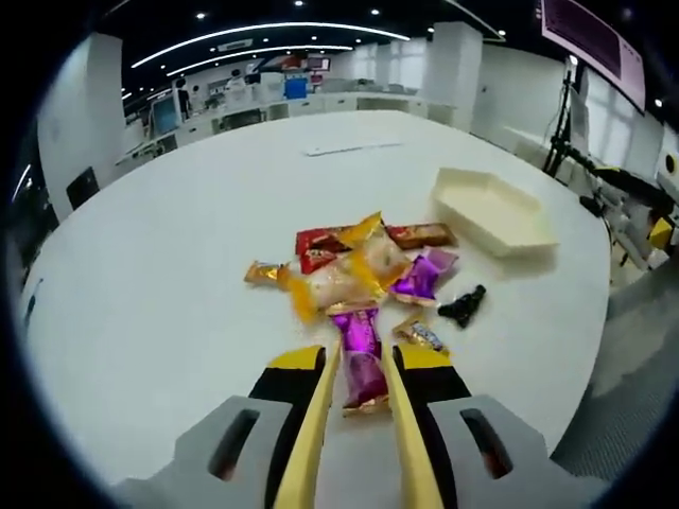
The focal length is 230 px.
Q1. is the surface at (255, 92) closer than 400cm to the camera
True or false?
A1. true

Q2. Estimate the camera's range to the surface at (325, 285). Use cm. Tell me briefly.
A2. The distance from the camera to the surface at (325, 285) is 16.9cm.

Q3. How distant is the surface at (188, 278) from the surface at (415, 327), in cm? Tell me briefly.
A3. The distance from the surface at (415, 327) to the surface at (188, 278) is 22.8cm.

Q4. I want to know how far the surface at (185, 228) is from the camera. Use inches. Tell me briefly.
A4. The range from the camera to the surface at (185, 228) is 9.9in.

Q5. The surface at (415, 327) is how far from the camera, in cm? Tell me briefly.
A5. The surface at (415, 327) lies at roughly 15.9cm from the camera.

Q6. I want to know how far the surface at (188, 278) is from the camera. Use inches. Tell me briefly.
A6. The surface at (188, 278) appears at a camera distance of 7.4in.

